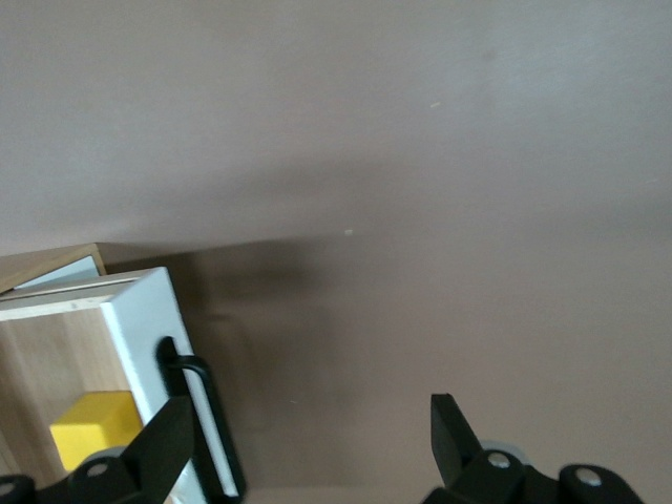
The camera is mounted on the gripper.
is the yellow block left of the jaws
(Y/N) Answer: Y
Tell me whether the jaws would still fall short of the yellow block once pushed 10 cm along their axis. (Y/N) Answer: Y
Which vertical adjustment, up or down in the camera picture, aims the jaws straight at the yellow block? Answer: Down
